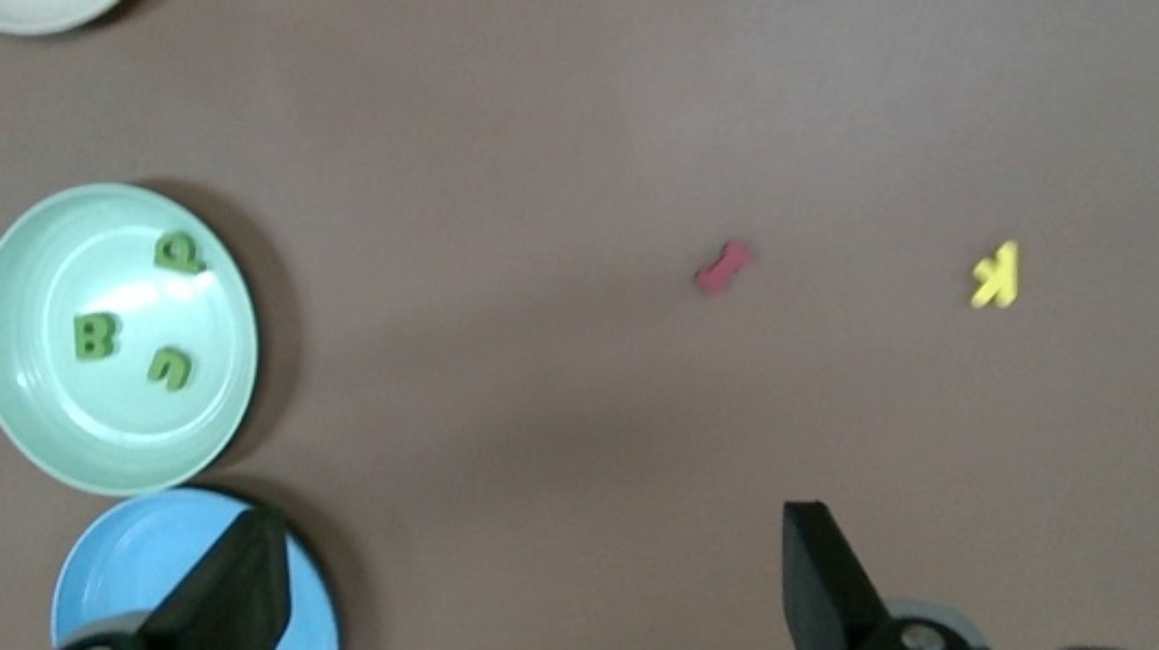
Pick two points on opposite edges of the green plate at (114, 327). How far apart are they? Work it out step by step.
True span ≈ 19.9 cm
Opposite edges: (116, 185), (116, 494)
Span in pixels = 494 − 185 = 309 px
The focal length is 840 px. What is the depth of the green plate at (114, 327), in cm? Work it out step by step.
Distance = focal length × true span ÷ span in pixels = 840 × 19.9 ÷ 309 = 54.1 cm
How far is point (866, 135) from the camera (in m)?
0.481
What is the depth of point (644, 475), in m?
0.511
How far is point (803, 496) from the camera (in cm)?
49.7
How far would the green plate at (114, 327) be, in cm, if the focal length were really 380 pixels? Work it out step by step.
Distance = focal length × true span ÷ span in pixels = 380 × 19.9 ÷ 309 = 24.5 cm
